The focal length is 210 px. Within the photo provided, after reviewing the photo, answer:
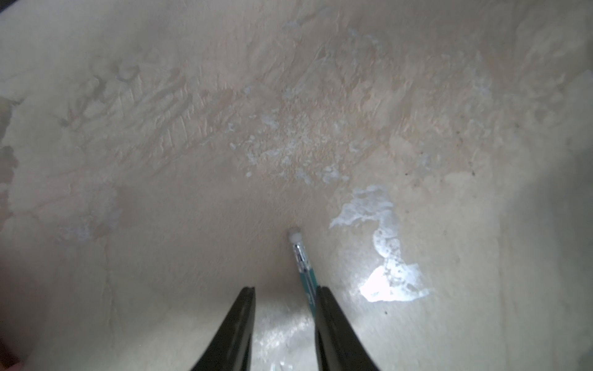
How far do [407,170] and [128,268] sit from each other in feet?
0.471

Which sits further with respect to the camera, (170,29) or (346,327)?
(170,29)

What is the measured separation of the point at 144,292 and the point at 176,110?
8.7 cm

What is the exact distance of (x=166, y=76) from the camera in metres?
0.101

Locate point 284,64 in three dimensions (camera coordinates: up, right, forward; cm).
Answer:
(5.2, -0.2, 9.8)

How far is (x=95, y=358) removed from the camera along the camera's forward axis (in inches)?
4.19

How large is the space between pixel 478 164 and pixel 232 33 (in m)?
0.129

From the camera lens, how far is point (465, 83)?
0.095 meters

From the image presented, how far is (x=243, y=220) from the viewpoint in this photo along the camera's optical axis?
0.101 metres

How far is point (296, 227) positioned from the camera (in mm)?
99

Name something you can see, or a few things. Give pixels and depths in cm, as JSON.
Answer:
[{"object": "pencil", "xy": [303, 260], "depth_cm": 10.0}]

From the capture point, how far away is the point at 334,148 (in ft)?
0.322

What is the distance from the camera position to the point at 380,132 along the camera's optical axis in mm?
97

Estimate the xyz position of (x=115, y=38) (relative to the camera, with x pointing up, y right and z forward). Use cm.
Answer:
(6.6, -8.5, 10.2)

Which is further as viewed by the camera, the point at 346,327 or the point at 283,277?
the point at 283,277

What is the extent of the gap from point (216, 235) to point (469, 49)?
0.143 metres

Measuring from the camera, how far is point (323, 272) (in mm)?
99
